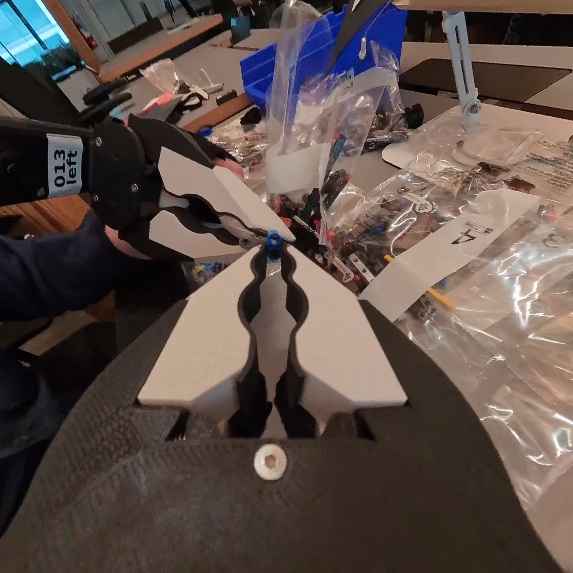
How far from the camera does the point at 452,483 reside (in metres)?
0.054

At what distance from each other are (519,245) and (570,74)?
1.163 ft

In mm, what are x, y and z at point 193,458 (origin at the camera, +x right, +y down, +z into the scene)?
(-17, 31, 51)

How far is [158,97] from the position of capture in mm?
943

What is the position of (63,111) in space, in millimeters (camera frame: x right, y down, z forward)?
(-1047, -828, 1187)

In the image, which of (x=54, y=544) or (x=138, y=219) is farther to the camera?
(x=138, y=219)

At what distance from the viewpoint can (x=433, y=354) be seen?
0.226 metres

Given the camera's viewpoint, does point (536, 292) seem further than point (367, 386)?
Yes

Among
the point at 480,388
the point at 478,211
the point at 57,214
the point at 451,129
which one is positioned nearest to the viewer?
the point at 480,388

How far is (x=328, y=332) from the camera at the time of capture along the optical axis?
84 millimetres

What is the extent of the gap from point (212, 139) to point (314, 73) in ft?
0.796

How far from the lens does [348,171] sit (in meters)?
0.266

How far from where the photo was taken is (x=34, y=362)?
44.4 centimetres

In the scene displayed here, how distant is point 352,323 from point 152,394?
0.192ft

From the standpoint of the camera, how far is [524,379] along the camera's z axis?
0.640 feet

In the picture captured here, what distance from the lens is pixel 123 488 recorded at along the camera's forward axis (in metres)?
0.046

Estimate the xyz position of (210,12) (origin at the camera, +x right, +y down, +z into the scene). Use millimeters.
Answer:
(-1186, -4277, 3949)

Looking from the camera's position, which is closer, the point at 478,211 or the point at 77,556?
the point at 77,556

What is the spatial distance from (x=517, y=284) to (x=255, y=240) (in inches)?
8.52

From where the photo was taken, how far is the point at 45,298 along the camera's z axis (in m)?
0.345

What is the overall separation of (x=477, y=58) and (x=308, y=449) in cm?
70.4

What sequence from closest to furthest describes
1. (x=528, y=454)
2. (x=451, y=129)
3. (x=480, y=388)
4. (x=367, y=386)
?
(x=367, y=386) < (x=528, y=454) < (x=480, y=388) < (x=451, y=129)

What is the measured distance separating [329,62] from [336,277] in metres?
0.410
